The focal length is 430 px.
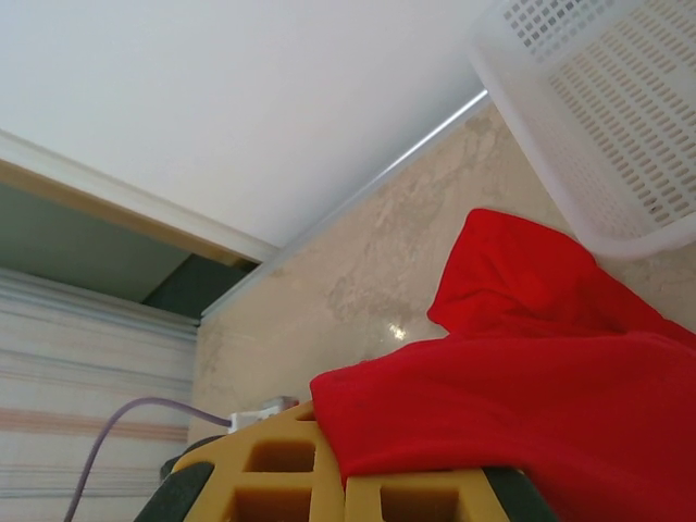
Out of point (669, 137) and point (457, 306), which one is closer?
point (669, 137)

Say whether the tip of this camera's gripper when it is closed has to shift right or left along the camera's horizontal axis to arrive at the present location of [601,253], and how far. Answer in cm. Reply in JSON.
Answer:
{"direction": "right", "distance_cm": 18.5}

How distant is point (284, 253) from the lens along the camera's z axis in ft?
2.765

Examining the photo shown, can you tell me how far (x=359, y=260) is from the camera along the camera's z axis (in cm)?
66.6

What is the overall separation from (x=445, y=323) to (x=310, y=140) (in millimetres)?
392

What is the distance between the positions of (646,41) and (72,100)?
731 millimetres

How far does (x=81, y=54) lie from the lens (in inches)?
22.21

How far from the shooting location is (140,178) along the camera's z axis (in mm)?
762

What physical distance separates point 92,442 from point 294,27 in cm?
81.8

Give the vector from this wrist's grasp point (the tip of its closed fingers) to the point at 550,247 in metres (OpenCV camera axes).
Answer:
(0.209, -0.045, 0.343)

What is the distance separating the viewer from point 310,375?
659 millimetres

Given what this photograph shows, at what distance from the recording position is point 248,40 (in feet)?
1.861

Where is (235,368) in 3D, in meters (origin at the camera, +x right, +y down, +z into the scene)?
(-0.214, 0.214, 0.832)

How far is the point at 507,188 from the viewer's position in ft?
1.674

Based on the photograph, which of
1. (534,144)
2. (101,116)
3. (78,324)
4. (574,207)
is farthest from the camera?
(78,324)

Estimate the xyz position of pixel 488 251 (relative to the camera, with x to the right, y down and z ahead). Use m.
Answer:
(0.162, -0.007, 0.483)

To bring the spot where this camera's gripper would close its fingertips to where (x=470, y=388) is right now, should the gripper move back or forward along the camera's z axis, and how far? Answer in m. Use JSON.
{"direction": "back", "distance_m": 0.018}

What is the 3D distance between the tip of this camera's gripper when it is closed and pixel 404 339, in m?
0.466

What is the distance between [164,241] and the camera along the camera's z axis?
90.3 cm

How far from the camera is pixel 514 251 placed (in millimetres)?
462

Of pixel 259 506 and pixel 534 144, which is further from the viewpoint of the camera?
pixel 534 144

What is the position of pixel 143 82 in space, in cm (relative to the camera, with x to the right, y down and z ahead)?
(-28.8, -25.0, 60.4)

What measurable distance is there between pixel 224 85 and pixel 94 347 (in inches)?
24.64

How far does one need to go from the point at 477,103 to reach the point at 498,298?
0.292 meters

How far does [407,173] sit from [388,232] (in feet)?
0.317

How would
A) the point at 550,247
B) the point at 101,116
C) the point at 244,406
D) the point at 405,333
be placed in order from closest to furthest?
the point at 550,247 → the point at 405,333 → the point at 101,116 → the point at 244,406

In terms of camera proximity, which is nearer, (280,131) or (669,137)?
(669,137)
